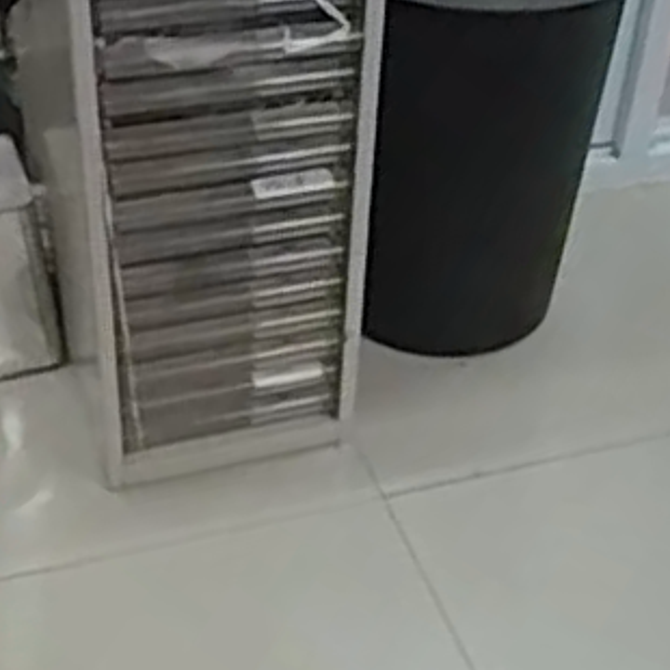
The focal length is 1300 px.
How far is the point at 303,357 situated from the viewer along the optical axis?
4.537 feet

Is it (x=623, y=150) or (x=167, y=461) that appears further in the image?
(x=623, y=150)

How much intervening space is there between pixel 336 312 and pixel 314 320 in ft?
0.096

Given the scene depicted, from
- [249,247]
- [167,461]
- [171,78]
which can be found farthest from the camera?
[167,461]

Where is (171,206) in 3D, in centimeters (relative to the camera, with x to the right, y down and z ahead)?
(-15.5, -12.2, 122.8)

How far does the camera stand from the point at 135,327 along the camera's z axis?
1.320 m

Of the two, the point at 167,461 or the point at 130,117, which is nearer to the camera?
the point at 130,117

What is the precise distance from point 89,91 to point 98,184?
0.090 m

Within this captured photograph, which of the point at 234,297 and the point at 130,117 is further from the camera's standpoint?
the point at 234,297

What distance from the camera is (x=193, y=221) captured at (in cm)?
124.8

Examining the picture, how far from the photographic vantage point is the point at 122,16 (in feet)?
3.608

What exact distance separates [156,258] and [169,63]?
213 mm

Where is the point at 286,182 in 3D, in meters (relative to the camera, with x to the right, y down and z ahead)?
(-0.047, -0.146, 1.244)

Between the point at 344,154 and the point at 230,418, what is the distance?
33.8 cm

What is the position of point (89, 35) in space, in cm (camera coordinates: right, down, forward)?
(-20.7, -25.3, 109.2)

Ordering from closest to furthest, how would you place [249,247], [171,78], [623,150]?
1. [171,78]
2. [249,247]
3. [623,150]

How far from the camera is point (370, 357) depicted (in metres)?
1.586

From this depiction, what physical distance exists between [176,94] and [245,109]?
0.225 ft

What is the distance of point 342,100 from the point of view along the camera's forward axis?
1214 mm

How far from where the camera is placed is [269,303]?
1.325 meters

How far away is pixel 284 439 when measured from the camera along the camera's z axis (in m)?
1.459

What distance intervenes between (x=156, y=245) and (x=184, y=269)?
0.040 m

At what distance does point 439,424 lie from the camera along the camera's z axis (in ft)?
5.181
